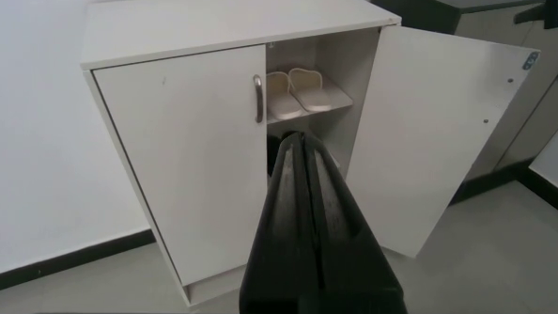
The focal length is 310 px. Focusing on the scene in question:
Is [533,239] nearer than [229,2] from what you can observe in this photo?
No

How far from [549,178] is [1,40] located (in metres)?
2.060

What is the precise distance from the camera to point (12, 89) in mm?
619

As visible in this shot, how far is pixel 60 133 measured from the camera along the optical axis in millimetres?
714

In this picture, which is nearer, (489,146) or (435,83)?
(435,83)

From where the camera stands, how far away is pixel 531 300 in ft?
3.683

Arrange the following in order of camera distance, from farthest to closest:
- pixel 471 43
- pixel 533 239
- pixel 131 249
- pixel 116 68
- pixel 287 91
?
pixel 533 239
pixel 131 249
pixel 287 91
pixel 471 43
pixel 116 68

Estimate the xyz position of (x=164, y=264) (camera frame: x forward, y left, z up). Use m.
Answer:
(1.020, 0.386, -0.364)

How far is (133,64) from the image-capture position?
0.434m

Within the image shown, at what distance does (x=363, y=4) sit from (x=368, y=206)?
525mm

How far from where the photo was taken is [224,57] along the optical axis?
488 mm

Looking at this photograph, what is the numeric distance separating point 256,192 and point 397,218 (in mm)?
424

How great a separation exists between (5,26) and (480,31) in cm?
98.0

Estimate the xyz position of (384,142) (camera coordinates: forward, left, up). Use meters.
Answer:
(0.742, -0.257, 0.035)

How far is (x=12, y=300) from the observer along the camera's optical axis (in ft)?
2.957

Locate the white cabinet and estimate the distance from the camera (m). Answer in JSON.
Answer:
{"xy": [180, 125], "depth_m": 0.526}

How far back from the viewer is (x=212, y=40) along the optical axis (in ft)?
1.556

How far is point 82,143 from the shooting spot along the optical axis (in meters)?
0.750
